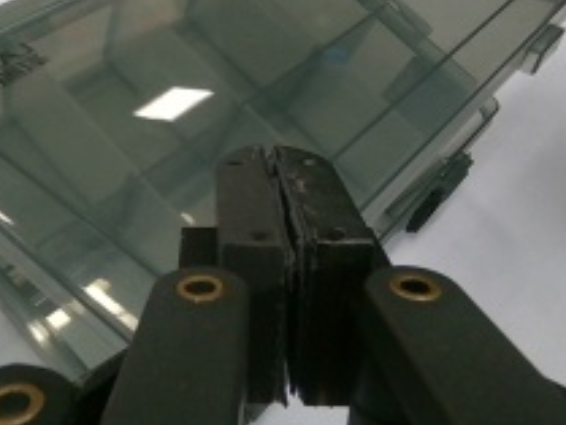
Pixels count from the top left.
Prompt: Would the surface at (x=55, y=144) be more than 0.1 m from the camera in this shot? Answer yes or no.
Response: Yes

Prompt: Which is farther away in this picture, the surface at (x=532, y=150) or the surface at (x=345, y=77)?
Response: The surface at (x=532, y=150)

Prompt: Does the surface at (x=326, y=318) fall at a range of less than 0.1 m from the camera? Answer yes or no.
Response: Yes

